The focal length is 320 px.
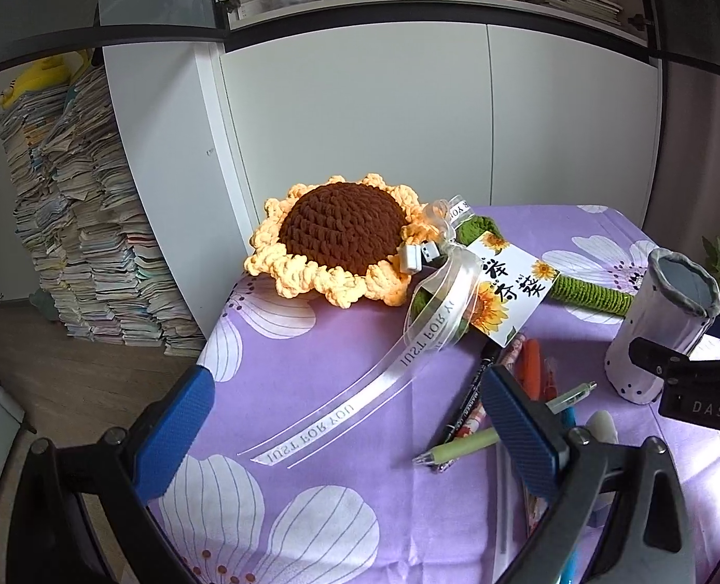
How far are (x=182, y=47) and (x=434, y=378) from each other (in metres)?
0.65

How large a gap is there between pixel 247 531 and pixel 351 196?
0.29 m

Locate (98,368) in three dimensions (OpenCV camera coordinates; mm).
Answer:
(-1059, 329, 949)

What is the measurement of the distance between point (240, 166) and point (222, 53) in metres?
0.25

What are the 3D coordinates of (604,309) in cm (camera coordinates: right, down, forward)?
(23.6, 2.0, 24.2)

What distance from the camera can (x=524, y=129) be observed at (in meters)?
0.54

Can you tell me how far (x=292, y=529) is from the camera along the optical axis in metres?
0.14

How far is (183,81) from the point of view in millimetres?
424

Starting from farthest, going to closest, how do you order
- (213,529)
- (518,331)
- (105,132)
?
(105,132) → (518,331) → (213,529)

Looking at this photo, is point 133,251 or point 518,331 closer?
point 518,331

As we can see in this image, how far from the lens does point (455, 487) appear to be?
15.9 cm

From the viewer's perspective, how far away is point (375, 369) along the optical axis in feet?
0.78

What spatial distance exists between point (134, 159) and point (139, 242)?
317 mm

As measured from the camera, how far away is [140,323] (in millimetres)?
949

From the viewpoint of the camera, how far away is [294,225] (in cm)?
30.3

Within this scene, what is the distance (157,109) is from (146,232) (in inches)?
15.44

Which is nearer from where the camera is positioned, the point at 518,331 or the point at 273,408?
the point at 273,408

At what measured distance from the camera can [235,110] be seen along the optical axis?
20.67 inches

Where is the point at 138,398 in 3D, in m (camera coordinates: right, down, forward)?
(-0.755, 0.376, 0.856)

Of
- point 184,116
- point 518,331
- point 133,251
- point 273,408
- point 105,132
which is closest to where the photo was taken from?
point 273,408

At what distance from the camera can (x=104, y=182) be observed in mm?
615

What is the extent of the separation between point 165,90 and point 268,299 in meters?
0.48

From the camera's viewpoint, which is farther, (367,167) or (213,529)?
(367,167)
